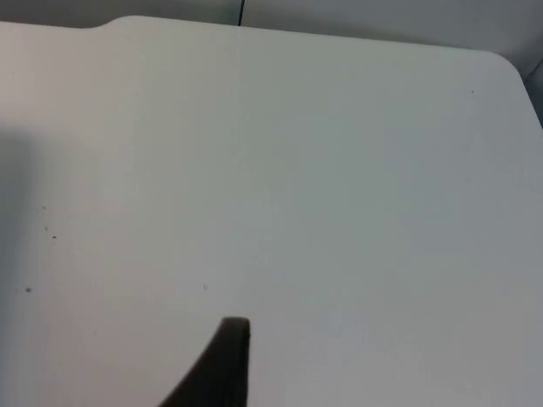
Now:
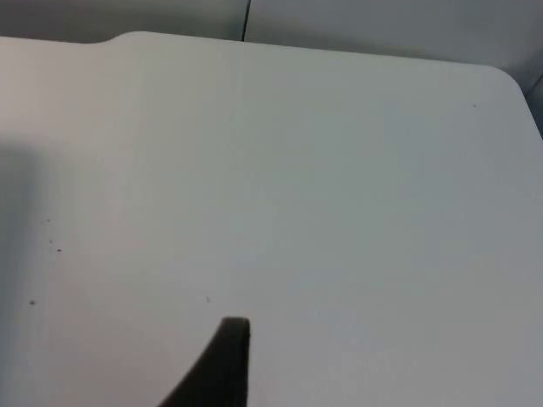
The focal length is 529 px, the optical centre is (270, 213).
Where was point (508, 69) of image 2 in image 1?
[507, 54]
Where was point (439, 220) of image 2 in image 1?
[437, 208]
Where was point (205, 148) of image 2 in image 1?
[202, 135]
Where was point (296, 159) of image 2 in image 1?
[294, 146]
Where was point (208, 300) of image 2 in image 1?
[206, 287]
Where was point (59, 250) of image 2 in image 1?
[54, 237]
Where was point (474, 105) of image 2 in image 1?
[473, 92]
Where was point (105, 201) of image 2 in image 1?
[101, 188]
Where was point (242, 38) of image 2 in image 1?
[239, 23]
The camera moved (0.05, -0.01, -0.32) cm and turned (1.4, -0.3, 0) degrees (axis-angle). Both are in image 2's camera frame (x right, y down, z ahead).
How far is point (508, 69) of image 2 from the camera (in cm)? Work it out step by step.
Same point in image 1: (507, 54)
Lens distortion: small
Without the rotation = (507, 54) rotated by (-1.4, 0.3, 0) degrees = (509, 68)
Shift in x = 509 - 508 = 1 px, too small to triangulate
Estimated depth ≈ 71.6 cm
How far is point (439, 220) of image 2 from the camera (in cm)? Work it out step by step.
Same point in image 1: (437, 208)
Lens distortion: small
Without the rotation = (437, 208) rotated by (-1.4, 0.3, 0) degrees = (440, 221)
Shift in x = 440 - 439 = 1 px, too small to triangulate
Estimated depth ≈ 53.6 cm
